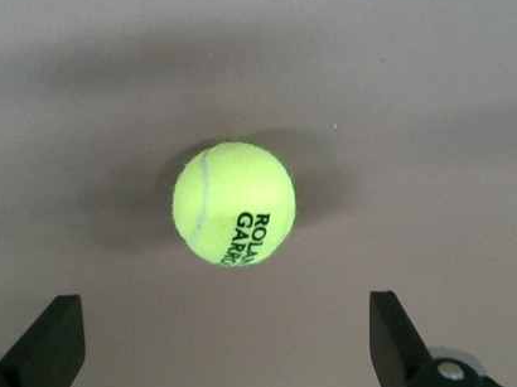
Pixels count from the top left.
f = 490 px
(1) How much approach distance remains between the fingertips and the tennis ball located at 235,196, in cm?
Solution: 8.3cm.
